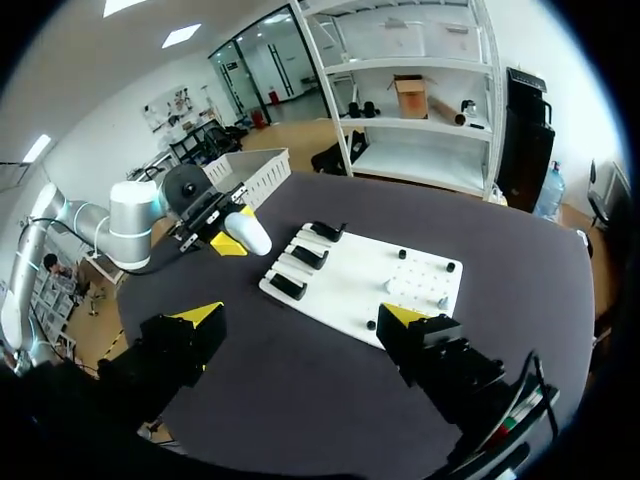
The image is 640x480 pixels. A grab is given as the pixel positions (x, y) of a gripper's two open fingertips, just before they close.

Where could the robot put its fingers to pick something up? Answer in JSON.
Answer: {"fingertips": [[284, 302], [300, 280]]}

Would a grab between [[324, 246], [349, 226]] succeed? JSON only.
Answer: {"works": true}

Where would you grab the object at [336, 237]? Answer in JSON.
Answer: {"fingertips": [[324, 243], [335, 226]]}

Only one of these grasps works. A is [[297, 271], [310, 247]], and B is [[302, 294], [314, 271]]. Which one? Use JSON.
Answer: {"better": "A", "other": "misses"}

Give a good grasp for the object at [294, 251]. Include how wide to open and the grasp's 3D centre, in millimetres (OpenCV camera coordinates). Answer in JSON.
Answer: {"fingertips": [[305, 272], [319, 252]], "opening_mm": 42, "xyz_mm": [8, 46, 342]}

